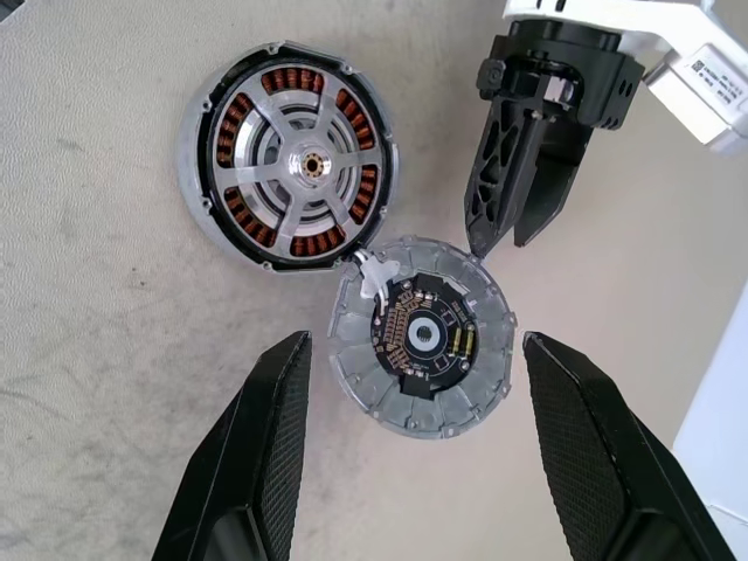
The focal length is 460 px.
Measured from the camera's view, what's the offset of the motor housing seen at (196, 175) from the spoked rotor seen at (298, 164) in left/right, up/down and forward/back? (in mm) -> 37 mm to the left / 7 mm down / 11 mm back.
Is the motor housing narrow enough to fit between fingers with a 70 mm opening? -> No.
